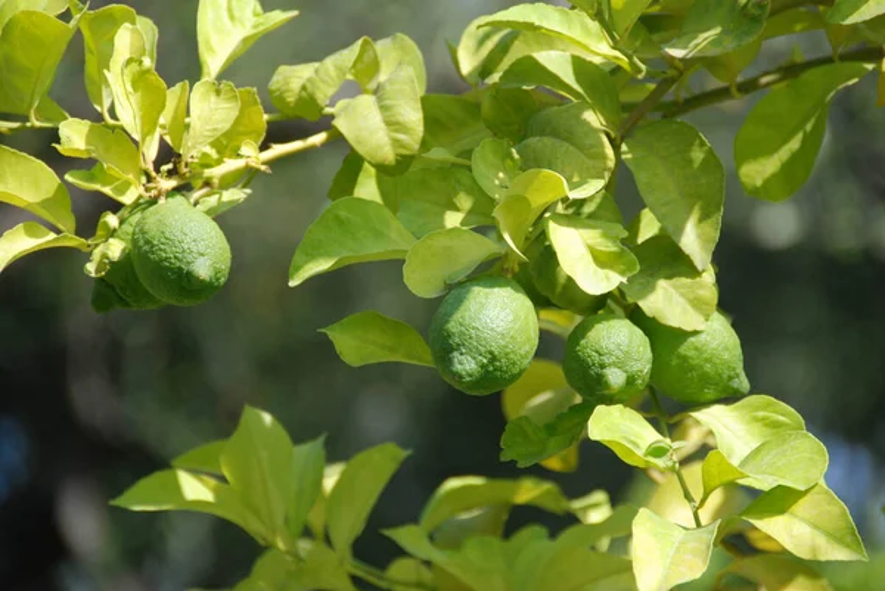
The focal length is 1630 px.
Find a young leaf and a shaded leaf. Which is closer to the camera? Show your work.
Young leaf: at (189, 498), depth ≈ 94.3 cm
Shaded leaf: at (376, 341), depth ≈ 82.0 cm
Compare the depths: 82.0 < 94.3
Answer: shaded leaf
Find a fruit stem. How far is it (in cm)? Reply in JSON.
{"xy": [677, 466], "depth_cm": 76.8}
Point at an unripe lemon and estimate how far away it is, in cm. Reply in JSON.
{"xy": [484, 335], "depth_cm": 74.6}
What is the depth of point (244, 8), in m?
0.906
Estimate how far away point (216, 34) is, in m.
0.887
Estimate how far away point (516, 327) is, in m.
0.760
